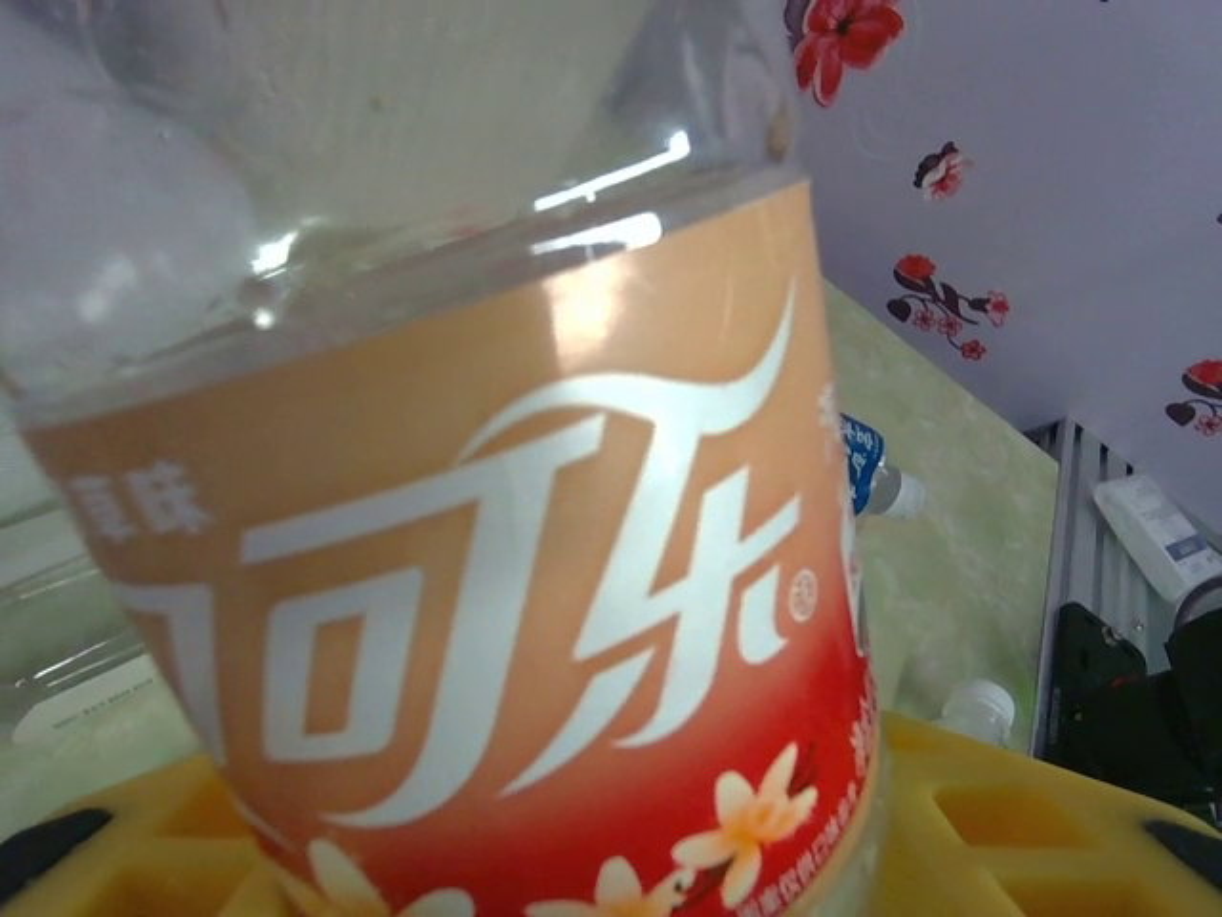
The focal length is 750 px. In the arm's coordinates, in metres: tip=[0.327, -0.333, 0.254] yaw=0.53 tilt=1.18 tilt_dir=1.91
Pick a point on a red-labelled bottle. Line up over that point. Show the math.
Red-labelled bottle: at (499, 575)
Spot straight below the gripper: (619, 692)
Offset right in the image ≈ -0.027 m
Offset up in the image ≈ -0.009 m (measured in the arm's xy plane; from this camera angle, the point appears above the landing spot)
Image right, in the arm's axes = (cos(yaw), sin(yaw)) = (cos(0.53), sin(0.53)) = (0.863, 0.506)
Image up, in the arm's axes = (-sin(yaw), cos(yaw)) = (-0.506, 0.863)
Move = offset right * image right + offset up * image up = -0.027 * (0.863, 0.506) + (-0.009) * (-0.506, 0.863) = (-0.019, -0.021) m
Target = tip + move = (0.327, -0.333) + (-0.019, -0.021) = (0.308, -0.354) m
Distance to move = sqrt((-0.019)^2 + (-0.021)^2) = 0.028 m
Lined up before the move (within 0.02 m)? 0.028 >= 0.02, so no
